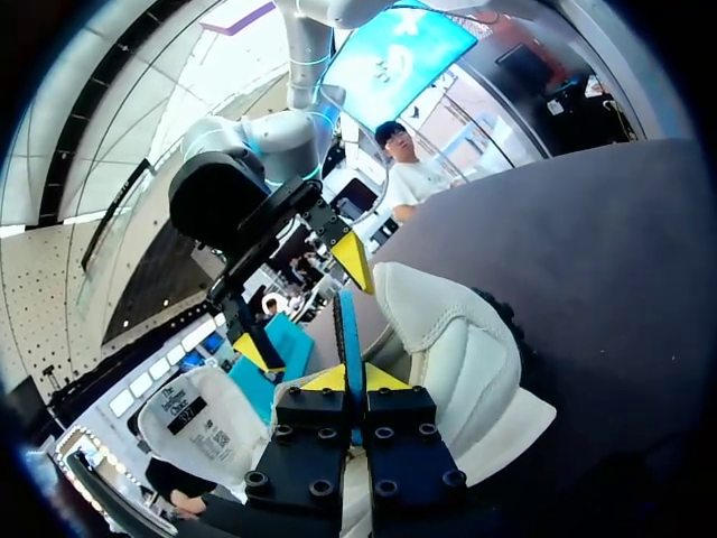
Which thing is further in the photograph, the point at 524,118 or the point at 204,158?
the point at 524,118

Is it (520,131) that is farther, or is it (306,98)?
(520,131)

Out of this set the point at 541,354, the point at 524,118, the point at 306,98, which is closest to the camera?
the point at 541,354

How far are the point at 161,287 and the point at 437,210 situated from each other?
7336 mm

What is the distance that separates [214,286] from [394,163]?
1.35 m

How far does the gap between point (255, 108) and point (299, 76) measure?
5.62 meters

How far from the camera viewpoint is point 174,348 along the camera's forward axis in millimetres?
5062

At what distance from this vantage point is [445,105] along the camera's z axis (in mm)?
2752

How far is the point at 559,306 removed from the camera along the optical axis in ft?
0.41

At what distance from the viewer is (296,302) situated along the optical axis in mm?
2362

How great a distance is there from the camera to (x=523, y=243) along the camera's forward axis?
0.697 ft

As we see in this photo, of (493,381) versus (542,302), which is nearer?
(493,381)

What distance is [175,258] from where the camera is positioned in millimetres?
5285

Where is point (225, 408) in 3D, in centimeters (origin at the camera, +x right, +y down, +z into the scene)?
(-8.7, 8.9, 12.2)

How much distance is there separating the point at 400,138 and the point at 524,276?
1292 mm

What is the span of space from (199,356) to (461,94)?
7.68 meters

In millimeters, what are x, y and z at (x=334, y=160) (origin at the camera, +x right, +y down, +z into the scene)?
(-597, -3065, 5874)

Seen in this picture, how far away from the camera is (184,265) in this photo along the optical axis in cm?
549.1

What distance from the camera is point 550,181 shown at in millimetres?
225

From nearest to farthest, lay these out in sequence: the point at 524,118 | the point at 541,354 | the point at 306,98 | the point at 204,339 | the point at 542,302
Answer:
the point at 541,354 < the point at 542,302 < the point at 306,98 < the point at 524,118 < the point at 204,339

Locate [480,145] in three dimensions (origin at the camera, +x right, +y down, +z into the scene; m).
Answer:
(1.390, -1.455, 2.117)

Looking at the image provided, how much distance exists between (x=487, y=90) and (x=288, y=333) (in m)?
1.84

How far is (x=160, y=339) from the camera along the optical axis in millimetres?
4933
